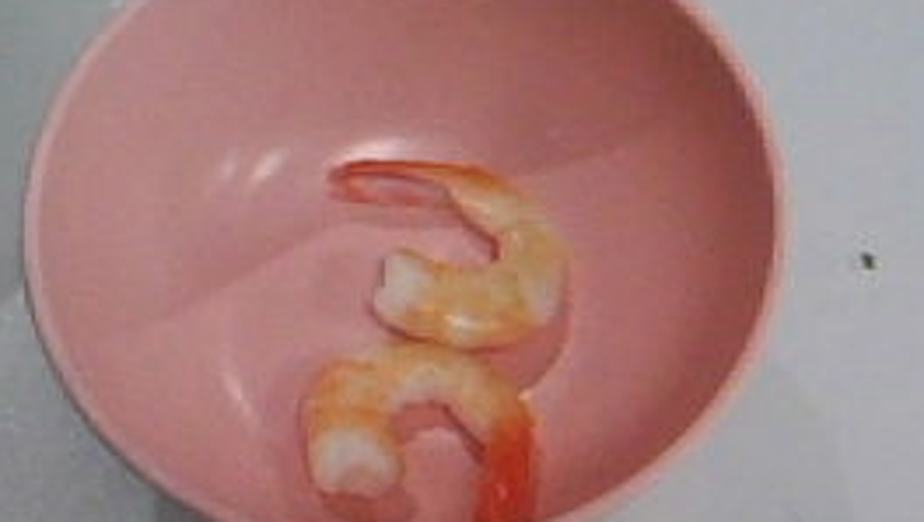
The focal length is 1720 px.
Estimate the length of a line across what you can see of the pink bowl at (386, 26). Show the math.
Actual size ~ 13.3 cm
Opposite edges: (26, 231), (778, 231)
Size in pixels = 778 - 26 = 752 px
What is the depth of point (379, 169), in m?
0.361
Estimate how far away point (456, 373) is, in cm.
33.7
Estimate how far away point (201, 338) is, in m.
0.343
